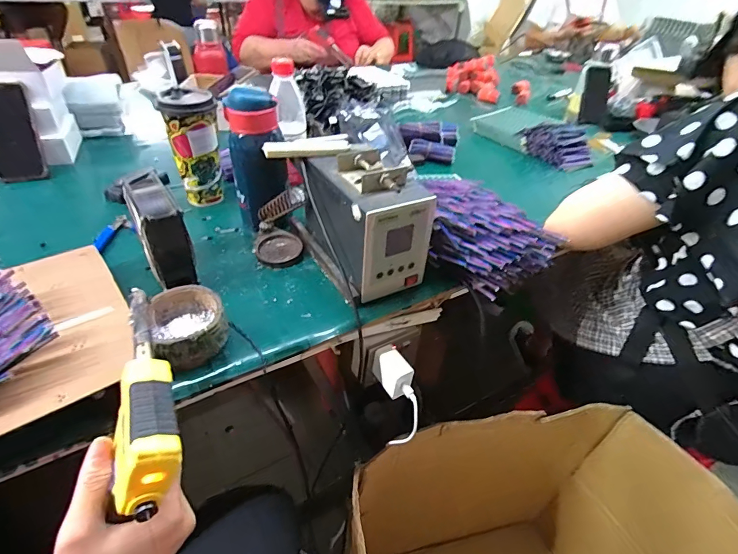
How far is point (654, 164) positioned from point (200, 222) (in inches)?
25.63

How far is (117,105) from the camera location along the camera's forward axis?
86.2 cm

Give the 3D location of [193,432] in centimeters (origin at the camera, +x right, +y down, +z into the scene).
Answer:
(-48.0, 42.6, 107.3)

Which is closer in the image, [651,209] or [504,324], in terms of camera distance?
[651,209]

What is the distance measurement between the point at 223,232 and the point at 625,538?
2.895 ft

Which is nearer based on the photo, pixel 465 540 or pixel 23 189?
pixel 23 189

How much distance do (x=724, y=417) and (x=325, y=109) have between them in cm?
78.4

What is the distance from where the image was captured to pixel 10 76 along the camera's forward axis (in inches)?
26.14

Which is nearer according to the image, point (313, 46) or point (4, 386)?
point (4, 386)

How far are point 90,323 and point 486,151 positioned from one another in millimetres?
916

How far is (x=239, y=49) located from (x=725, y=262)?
1.63 meters

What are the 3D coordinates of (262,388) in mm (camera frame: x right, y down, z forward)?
(-299, 311, 1105)

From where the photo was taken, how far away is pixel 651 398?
0.63m

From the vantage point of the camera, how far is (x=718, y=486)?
1.962ft

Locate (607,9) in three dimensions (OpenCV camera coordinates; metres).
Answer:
(1.241, -1.389, 2.121)

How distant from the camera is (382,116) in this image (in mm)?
785

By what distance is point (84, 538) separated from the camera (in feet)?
0.77

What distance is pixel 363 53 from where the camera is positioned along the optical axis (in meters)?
1.47

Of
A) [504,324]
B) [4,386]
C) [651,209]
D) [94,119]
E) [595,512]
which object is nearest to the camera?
[4,386]

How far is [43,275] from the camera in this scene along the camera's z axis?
466 mm

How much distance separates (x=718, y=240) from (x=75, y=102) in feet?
3.76

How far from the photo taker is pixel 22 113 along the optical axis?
0.69m

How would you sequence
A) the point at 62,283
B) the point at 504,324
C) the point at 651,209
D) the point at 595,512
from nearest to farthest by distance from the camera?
the point at 62,283 → the point at 651,209 → the point at 595,512 → the point at 504,324
